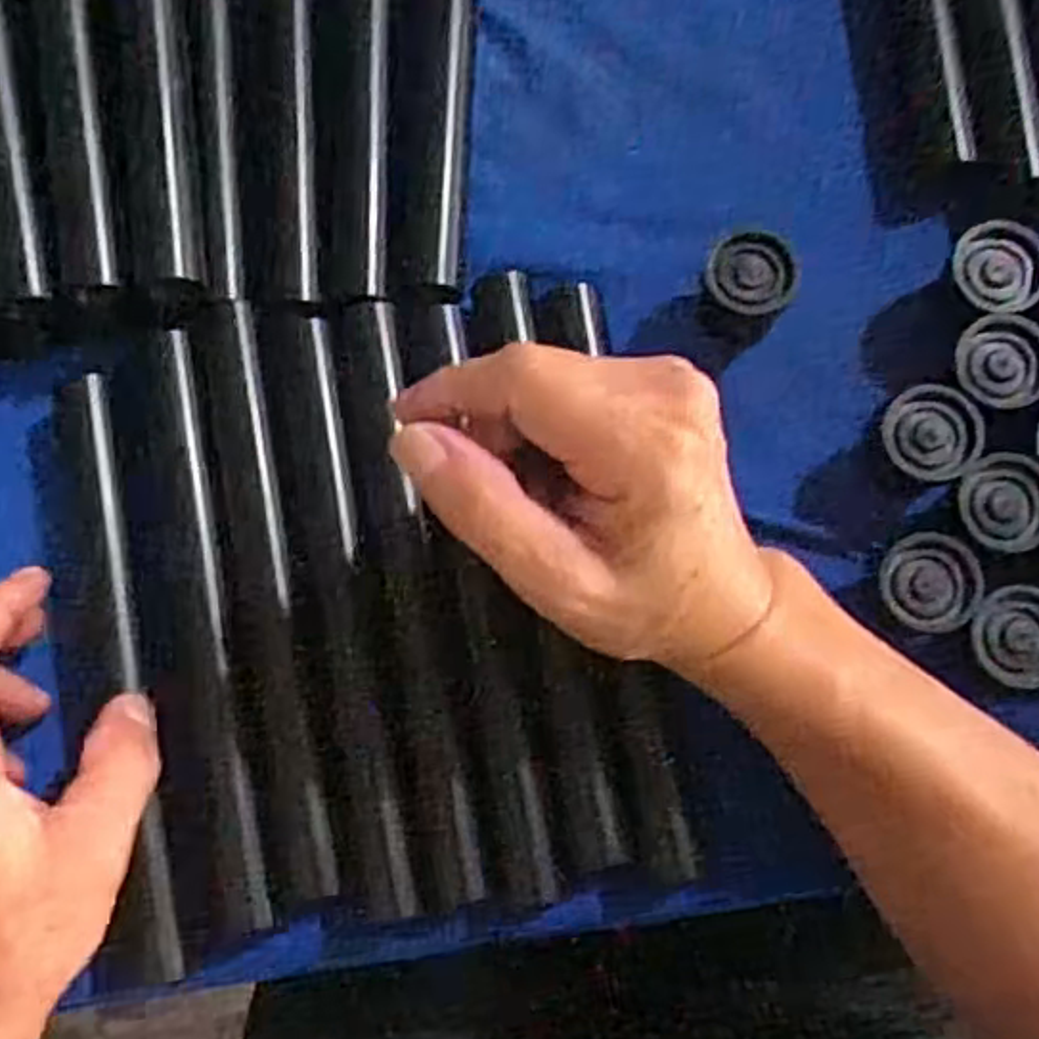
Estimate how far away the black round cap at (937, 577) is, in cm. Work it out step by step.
Endpoints: (878, 583), (984, 583)
Actual span: about 3.7 cm
Apparent span = 984 - 878 = 106 px
Focal length: about 1080 px
Distance = focal length * actual span / apparent span = 1080 * 3.7 / 106 = 37.7 cm
